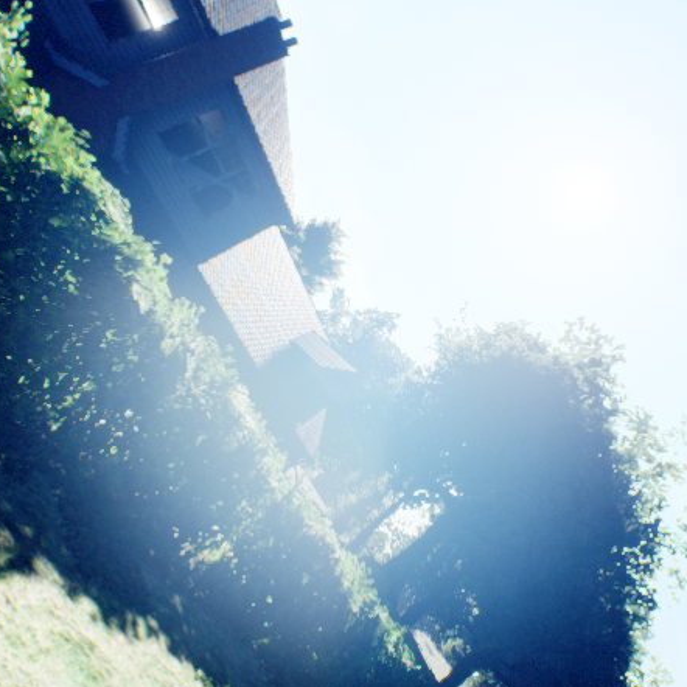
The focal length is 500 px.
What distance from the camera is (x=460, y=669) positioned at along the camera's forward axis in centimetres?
5252

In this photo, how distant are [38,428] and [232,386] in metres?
2.45

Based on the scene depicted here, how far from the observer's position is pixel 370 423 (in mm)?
65495

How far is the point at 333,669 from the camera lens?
1248cm

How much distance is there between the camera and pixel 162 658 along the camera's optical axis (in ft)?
20.0

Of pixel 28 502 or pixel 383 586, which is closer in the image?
pixel 28 502

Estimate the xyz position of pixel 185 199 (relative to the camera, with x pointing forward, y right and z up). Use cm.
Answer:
(1545, -464, 436)

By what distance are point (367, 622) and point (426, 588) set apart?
2014 inches

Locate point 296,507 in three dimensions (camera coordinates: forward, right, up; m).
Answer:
(9.14, -0.78, -2.89)

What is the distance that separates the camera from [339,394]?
73.2 ft

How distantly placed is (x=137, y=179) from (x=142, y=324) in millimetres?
9848

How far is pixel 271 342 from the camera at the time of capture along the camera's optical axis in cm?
2034

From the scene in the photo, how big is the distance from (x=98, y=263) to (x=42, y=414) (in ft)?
9.29

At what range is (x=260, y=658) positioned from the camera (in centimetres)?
989

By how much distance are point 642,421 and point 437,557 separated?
30.5 metres

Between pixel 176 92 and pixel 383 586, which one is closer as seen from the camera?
pixel 176 92

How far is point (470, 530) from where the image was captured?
46772mm

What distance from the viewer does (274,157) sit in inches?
641

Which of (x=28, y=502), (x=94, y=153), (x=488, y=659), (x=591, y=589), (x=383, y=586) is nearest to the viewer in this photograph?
(x=28, y=502)

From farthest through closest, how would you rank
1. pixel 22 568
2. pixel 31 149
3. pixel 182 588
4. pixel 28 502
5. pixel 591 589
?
pixel 591 589 > pixel 182 588 > pixel 28 502 > pixel 31 149 > pixel 22 568

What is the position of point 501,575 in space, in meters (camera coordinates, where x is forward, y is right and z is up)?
(45.09, 14.64, -21.18)

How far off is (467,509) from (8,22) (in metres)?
48.0

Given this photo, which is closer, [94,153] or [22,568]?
[22,568]
